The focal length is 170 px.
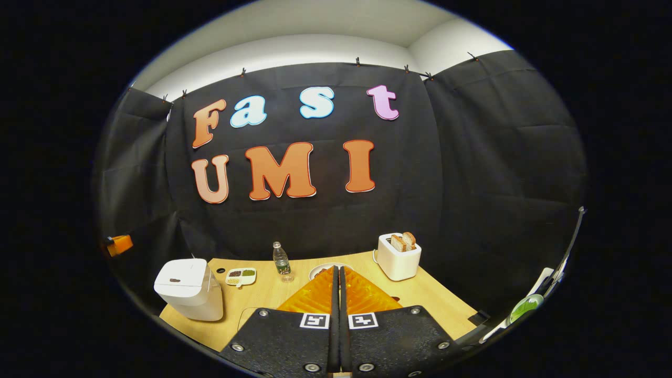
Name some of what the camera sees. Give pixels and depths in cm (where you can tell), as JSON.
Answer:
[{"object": "wooden table", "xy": [263, 299], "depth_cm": 49.5}, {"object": "white rice cooker", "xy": [187, 281]}, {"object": "water bottle", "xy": [281, 261]}]

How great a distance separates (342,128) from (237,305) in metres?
1.071

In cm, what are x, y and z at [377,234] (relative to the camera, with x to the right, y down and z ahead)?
(23.6, 27.8, 94.3)

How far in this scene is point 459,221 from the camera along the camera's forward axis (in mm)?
789

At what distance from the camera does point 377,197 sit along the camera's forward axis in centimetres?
91.1

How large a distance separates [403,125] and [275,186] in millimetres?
840

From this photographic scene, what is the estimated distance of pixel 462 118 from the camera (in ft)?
2.279

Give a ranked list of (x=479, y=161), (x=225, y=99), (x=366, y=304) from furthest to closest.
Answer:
(x=225, y=99), (x=479, y=161), (x=366, y=304)

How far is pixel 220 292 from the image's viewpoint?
1.439ft

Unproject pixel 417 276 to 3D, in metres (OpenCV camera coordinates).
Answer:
(0.333, 0.395, 0.562)

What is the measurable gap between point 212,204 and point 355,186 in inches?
34.42

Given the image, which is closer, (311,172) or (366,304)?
(366,304)

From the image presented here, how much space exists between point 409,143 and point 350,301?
1000 millimetres

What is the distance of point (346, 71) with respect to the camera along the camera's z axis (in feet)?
2.595

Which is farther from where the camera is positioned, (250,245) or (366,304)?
(250,245)

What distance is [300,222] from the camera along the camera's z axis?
0.888m

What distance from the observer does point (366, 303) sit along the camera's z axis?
7.9 centimetres

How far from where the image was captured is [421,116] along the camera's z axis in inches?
34.49
